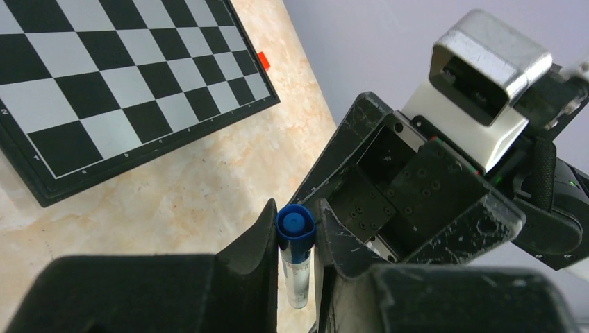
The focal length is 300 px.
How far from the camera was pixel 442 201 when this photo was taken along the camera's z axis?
0.540 feet

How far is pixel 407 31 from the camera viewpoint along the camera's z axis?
0.561m

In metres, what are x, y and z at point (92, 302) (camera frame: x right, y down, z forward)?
(-0.021, 0.014, 0.031)

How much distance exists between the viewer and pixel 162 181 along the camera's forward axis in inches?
11.65

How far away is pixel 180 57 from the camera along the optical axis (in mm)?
328

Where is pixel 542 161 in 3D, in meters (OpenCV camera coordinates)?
(0.161, -0.003, 0.196)

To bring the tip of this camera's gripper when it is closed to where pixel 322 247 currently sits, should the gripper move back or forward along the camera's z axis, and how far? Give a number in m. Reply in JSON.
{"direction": "back", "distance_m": 0.047}

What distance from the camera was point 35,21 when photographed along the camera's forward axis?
9.02 inches

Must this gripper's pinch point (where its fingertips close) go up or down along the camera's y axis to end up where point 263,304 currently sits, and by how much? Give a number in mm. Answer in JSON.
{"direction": "down", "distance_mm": 19}

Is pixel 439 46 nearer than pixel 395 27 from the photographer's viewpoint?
Yes

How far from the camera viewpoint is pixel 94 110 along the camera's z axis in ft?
0.801

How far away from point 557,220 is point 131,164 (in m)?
0.323

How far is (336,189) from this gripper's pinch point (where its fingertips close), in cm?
5.9

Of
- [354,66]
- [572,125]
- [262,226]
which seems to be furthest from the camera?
[354,66]

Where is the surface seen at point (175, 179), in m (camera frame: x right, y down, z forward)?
(-0.127, 0.013, 0.307)

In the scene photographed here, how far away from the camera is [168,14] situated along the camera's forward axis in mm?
331

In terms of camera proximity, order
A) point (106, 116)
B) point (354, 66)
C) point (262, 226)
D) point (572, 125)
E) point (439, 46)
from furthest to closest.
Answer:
1. point (354, 66)
2. point (572, 125)
3. point (106, 116)
4. point (439, 46)
5. point (262, 226)

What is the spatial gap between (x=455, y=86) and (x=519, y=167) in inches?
4.23

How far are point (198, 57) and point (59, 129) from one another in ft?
0.565

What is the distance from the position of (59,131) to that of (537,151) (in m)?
0.341

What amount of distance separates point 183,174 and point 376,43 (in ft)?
1.533

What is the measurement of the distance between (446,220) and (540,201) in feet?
0.292

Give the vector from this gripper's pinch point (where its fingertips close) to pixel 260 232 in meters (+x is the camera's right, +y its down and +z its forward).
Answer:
(-0.013, 0.003, -0.049)

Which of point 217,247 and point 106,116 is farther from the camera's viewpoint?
point 217,247

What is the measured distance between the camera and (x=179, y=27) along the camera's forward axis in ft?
1.115

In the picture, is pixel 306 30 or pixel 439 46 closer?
pixel 439 46

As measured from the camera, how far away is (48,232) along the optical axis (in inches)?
8.54
